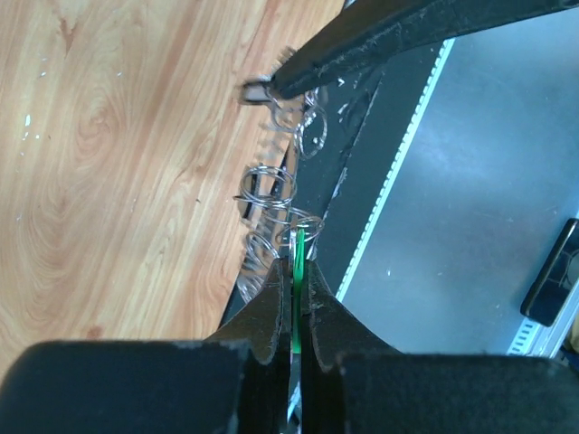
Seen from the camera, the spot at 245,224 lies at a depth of 39 centimetres.
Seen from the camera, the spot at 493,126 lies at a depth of 47 centimetres.
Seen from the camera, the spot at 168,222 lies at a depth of 37 centimetres.
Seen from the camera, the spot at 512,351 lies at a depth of 61 centimetres.
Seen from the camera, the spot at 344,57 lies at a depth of 10 centimetres.
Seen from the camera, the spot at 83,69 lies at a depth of 31 centimetres.
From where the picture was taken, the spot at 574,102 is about 51 centimetres away.
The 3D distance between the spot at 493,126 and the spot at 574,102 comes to 14 centimetres.
